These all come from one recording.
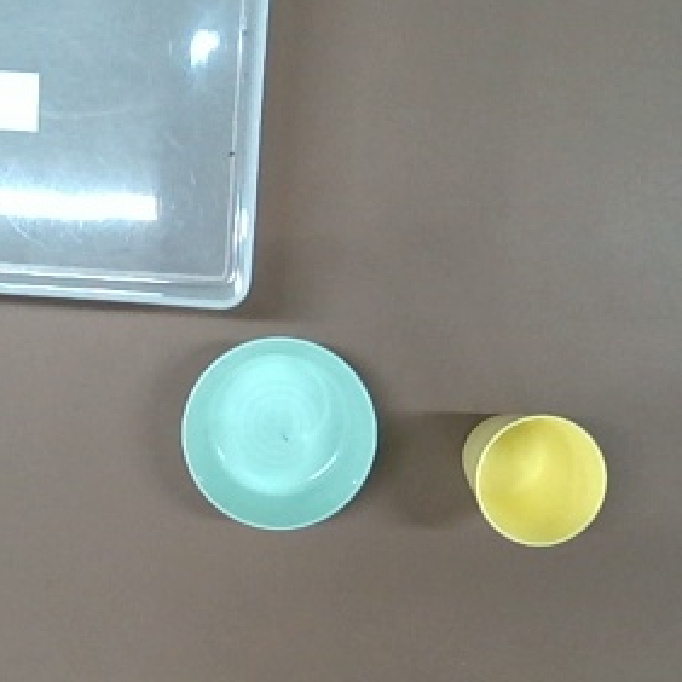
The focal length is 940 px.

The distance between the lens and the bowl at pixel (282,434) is 0.620 m.
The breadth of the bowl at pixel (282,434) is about 0.125 m.
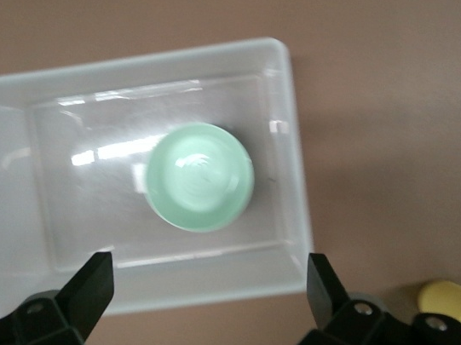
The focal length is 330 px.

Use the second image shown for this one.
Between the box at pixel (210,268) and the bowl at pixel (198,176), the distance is 0.109 m.
